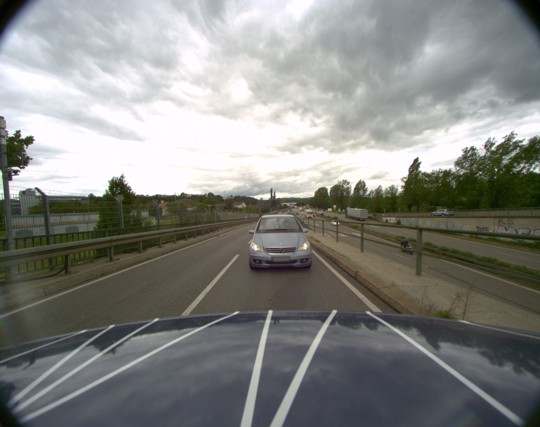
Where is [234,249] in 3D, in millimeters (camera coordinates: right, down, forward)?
(-1808, 1691, 9416)

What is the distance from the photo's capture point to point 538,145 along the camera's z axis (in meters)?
38.0

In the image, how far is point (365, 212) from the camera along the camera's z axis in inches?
2506

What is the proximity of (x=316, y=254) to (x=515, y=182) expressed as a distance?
5637 centimetres

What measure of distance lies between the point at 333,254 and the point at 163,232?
28.8ft

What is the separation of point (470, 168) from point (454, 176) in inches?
128

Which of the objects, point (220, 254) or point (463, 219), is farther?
point (463, 219)

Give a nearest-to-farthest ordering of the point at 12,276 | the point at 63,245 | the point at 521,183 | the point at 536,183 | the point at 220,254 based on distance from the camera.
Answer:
the point at 12,276, the point at 63,245, the point at 220,254, the point at 536,183, the point at 521,183

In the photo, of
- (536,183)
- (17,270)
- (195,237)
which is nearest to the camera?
(17,270)

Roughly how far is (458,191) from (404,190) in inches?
506

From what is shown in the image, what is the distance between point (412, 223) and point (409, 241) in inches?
1021

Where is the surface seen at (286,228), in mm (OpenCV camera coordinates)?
(514, 446, 6469)

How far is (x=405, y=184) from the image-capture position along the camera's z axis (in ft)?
204

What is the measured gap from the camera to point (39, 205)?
202 inches

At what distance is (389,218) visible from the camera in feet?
191

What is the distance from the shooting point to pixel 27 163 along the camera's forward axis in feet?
20.6

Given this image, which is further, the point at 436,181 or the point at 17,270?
the point at 436,181

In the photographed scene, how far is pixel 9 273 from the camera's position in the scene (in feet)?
12.3

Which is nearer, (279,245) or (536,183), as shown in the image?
(279,245)

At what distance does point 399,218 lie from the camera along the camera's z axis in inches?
2097

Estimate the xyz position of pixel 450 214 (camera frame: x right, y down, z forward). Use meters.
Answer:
(38.01, -0.31, 40.17)

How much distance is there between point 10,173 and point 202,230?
32.9 feet

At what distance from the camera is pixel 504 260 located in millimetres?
20621
